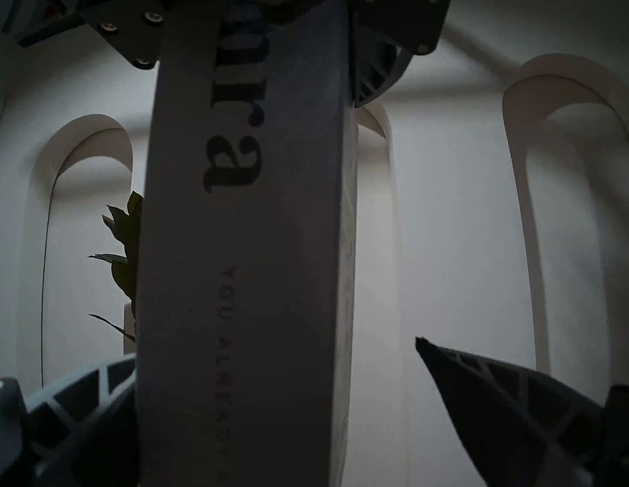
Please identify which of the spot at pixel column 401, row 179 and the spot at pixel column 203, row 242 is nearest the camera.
The spot at pixel column 203, row 242.
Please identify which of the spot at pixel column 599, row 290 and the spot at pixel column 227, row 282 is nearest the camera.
The spot at pixel column 227, row 282.
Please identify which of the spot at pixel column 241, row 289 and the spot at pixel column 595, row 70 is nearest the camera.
The spot at pixel column 241, row 289.
